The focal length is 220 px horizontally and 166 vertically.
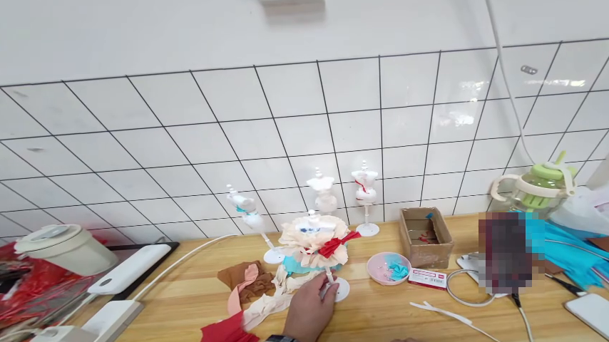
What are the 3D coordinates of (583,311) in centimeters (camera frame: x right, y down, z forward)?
(43.9, 29.3, 22.1)

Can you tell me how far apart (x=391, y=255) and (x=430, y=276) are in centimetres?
9.5

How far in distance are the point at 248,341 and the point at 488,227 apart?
18.77 inches

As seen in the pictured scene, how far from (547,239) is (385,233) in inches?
13.90

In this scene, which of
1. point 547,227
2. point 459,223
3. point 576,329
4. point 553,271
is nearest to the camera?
point 576,329

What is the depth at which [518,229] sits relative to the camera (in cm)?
29.5

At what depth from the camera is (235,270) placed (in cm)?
48.5

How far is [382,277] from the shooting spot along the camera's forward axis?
1.290ft

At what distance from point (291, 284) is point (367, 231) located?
0.246 meters

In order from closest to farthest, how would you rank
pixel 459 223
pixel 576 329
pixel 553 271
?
pixel 576 329, pixel 553 271, pixel 459 223

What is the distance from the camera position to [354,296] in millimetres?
375

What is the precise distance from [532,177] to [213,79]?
0.664 m

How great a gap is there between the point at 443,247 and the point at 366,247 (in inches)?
7.72

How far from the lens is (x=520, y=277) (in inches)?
10.83

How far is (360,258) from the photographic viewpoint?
0.465m

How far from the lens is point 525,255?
0.919 ft

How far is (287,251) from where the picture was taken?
294 mm

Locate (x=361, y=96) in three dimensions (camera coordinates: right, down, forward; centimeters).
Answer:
(10.7, -17.4, 41.8)

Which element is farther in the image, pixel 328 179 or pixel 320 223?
pixel 328 179

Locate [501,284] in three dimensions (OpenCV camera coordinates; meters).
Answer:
(0.342, 0.262, 0.289)

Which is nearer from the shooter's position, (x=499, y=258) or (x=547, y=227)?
(x=499, y=258)

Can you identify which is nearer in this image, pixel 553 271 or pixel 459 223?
pixel 553 271

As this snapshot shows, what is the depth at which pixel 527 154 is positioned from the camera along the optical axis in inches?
16.02
